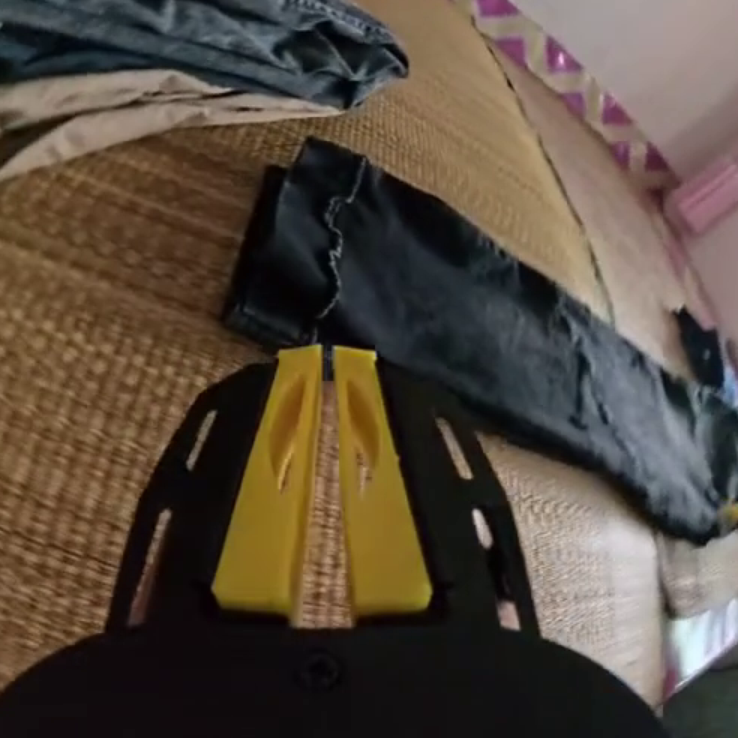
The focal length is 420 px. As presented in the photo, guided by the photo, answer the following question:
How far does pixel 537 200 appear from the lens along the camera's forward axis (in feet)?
2.140

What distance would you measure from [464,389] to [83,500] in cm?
27.8

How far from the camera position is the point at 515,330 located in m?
0.419

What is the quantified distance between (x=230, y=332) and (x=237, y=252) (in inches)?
2.58

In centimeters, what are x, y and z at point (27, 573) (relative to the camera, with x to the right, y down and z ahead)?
(-14.8, 9.4, 13.7)

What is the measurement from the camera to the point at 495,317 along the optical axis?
407 mm

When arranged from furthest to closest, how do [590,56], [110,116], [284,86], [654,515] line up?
[590,56], [654,515], [284,86], [110,116]

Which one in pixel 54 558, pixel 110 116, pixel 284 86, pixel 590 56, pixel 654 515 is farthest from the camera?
pixel 590 56

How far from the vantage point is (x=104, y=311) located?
0.209m

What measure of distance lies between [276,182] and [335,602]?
0.303m

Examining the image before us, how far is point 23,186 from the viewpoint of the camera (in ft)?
0.661

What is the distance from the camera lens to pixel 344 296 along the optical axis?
301mm

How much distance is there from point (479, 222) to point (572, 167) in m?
0.769

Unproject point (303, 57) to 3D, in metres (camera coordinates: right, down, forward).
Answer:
(-0.052, -0.272, 0.306)

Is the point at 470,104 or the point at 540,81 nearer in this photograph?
the point at 470,104

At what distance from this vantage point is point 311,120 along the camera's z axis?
39.8cm

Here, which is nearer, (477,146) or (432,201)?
(432,201)

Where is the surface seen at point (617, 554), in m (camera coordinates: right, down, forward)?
(0.268, 0.199, 0.391)

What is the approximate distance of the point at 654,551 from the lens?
0.452m

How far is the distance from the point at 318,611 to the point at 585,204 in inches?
39.84

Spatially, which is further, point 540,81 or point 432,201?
point 540,81

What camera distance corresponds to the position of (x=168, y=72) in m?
0.244

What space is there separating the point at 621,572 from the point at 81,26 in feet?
2.201
